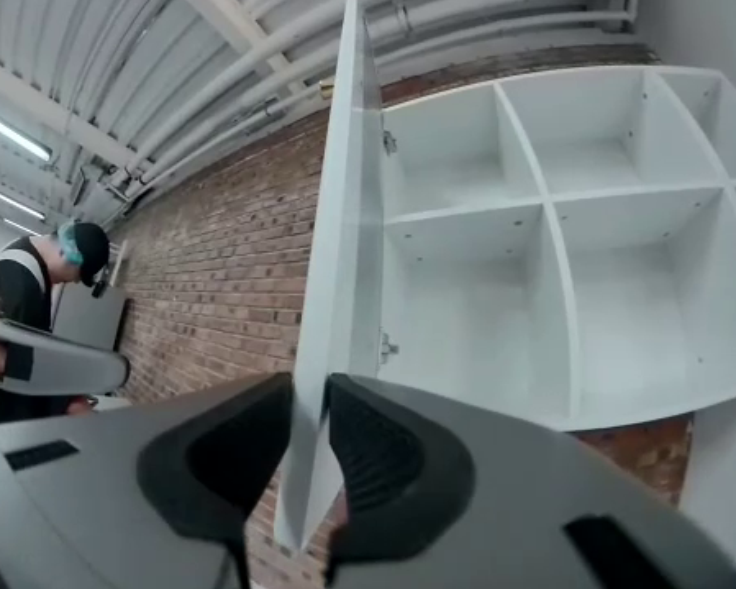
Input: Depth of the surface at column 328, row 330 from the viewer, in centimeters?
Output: Around 11.4 centimeters.
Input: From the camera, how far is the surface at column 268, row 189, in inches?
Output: Looks like 41.9 inches.
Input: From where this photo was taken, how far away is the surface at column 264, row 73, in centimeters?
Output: Approximately 91.2 centimeters.
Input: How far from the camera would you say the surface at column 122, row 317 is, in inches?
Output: That's 55.3 inches.
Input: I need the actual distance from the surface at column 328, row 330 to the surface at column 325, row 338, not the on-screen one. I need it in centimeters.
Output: 0.4 centimeters
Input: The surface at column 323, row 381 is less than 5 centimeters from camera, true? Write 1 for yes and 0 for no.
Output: 0
